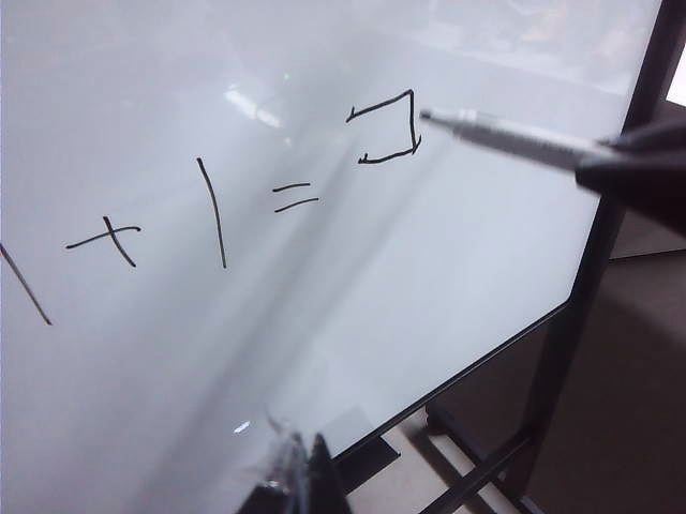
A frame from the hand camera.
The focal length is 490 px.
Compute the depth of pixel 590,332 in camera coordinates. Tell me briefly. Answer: That's 1.476 metres.
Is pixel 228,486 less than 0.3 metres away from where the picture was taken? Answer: nope
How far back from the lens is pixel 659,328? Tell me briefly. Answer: The depth is 1.468 metres.
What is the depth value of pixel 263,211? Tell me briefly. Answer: That's 0.287 metres.
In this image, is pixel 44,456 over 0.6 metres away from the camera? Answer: nope
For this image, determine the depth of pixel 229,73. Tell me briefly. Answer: I'd say 0.237 metres.
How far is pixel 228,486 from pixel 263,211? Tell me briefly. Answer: About 0.250 metres, straight-line.
